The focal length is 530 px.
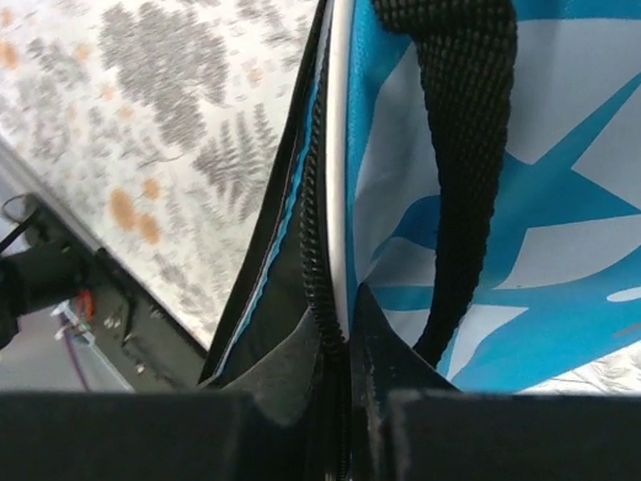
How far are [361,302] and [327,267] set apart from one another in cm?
2.3

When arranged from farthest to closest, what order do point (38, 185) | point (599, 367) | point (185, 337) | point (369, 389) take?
point (38, 185) → point (185, 337) → point (599, 367) → point (369, 389)

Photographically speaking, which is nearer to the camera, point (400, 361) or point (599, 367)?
point (400, 361)

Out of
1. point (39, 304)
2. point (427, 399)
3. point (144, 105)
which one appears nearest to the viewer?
point (427, 399)

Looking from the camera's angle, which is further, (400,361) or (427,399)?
(400,361)

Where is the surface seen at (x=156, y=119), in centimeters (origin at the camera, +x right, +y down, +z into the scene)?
(-13.2, -9.8, 43.4)

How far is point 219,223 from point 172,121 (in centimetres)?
8.9

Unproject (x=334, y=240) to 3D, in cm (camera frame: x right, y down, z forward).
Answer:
(0.3, 0.0, 10.1)

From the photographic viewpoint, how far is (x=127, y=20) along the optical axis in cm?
42.5

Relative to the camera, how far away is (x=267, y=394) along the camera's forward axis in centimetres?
7.4

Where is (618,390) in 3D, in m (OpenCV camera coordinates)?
(0.150, 0.076, 0.260)

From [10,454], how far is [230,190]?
374mm

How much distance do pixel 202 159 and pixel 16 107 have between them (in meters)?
0.299

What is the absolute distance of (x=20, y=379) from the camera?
2.557ft

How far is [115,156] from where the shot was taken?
19.10 inches

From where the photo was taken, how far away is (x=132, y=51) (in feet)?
1.413

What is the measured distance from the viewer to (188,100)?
0.404 m

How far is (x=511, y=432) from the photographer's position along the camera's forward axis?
1.23 inches

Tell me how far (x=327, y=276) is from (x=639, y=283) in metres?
0.166

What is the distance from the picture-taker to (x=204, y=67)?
1.258ft

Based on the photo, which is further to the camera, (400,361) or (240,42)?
(240,42)

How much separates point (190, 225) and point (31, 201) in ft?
0.838

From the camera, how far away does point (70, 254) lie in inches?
21.71
